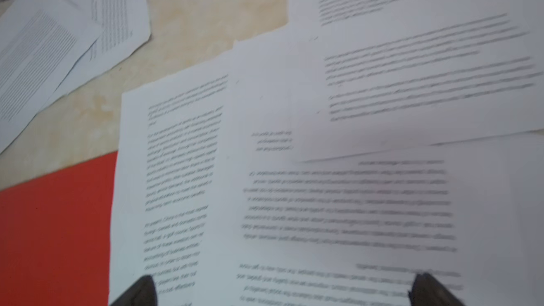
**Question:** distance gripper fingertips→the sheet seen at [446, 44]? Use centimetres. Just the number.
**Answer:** 21.0

